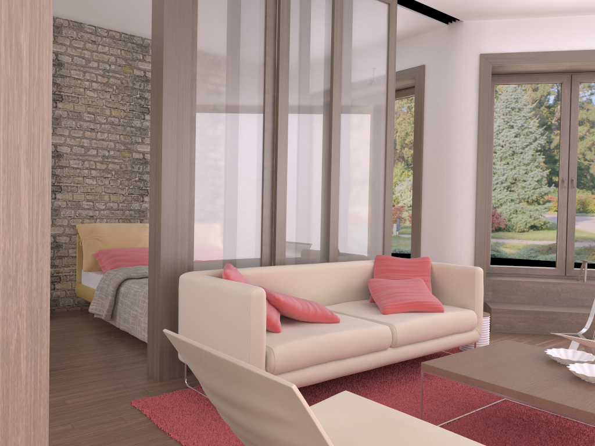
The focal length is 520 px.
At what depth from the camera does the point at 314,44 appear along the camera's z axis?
4319 mm

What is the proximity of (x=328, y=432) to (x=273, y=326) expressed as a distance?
112cm

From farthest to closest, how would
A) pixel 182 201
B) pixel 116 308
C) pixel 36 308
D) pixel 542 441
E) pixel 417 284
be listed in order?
pixel 116 308, pixel 417 284, pixel 182 201, pixel 542 441, pixel 36 308

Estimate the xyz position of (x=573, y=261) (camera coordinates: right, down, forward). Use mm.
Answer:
(3047, 420, 5682)

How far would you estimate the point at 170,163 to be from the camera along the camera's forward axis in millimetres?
3456

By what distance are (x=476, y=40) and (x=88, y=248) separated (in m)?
4.76

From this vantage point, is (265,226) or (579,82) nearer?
(265,226)

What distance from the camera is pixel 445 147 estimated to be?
5.70m

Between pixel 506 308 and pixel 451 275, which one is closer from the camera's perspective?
pixel 451 275

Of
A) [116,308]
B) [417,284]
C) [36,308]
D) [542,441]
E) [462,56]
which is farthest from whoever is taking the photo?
[462,56]

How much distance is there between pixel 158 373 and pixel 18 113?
128 inches

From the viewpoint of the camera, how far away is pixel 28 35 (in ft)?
1.61

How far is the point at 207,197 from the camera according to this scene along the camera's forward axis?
12.4 feet

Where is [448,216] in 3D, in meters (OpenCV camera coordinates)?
(1.66, -0.07, 5.67)

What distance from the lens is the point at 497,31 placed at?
17.9ft

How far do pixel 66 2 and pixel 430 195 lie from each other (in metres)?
4.36

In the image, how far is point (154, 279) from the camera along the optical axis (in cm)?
351

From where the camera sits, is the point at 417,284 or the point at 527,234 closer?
the point at 417,284

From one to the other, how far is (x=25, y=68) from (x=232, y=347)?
2.49 metres

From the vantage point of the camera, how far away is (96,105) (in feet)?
19.4

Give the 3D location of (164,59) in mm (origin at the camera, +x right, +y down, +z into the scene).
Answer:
(-879, -1083, 3412)

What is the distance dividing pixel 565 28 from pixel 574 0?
425mm

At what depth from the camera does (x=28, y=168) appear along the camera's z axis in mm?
494
